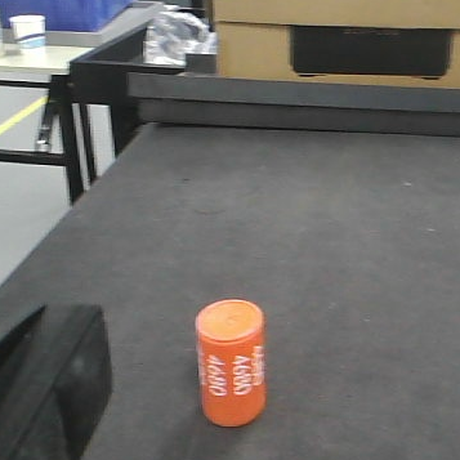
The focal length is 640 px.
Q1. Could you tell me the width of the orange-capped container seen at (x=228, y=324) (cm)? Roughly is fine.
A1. 5 centimeters

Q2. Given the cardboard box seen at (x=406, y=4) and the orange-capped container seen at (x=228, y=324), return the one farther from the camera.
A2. The cardboard box

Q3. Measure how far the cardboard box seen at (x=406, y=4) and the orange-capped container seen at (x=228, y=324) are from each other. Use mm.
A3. 613 millimeters

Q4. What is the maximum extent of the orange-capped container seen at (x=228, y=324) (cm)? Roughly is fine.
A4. 9 centimeters

